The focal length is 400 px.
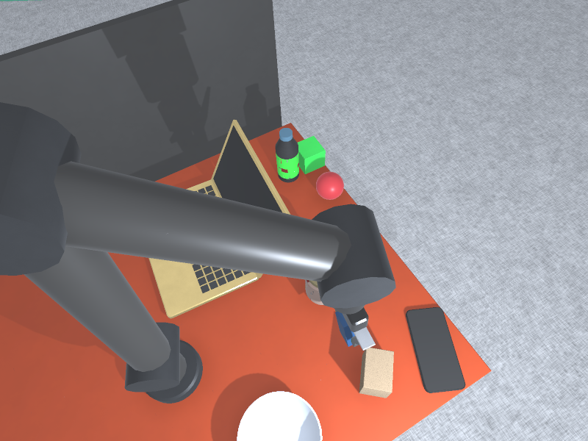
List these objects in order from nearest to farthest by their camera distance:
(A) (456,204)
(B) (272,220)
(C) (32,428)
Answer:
(B) (272,220), (C) (32,428), (A) (456,204)

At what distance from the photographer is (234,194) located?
90.8cm

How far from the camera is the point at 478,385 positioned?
1485mm

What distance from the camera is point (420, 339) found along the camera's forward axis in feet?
2.551

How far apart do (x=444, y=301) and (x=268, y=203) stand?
1.162 m

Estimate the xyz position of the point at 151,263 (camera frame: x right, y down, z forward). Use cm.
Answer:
(-31.5, 9.5, 88.1)

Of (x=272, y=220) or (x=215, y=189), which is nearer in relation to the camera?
(x=272, y=220)

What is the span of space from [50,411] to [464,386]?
76.3cm

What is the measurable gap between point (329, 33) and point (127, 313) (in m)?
2.647

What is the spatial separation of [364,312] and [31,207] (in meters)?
0.421

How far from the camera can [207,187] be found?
987mm

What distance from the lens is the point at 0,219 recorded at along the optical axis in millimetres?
237

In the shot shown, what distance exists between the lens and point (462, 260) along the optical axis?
1759mm

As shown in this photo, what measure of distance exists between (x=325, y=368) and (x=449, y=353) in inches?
9.34

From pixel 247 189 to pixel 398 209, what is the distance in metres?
1.213

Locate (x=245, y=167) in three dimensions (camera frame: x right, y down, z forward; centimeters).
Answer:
(-10.5, -11.4, 85.7)

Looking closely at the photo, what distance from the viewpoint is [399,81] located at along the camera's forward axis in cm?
240.3

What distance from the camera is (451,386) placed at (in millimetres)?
730

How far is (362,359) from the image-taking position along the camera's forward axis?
752 mm

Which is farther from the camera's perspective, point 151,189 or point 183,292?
point 183,292

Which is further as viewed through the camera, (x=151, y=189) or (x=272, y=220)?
(x=272, y=220)

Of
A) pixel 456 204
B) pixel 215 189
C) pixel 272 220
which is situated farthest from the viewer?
pixel 456 204

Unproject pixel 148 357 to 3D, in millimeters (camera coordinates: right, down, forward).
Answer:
(-207, 196, 569)
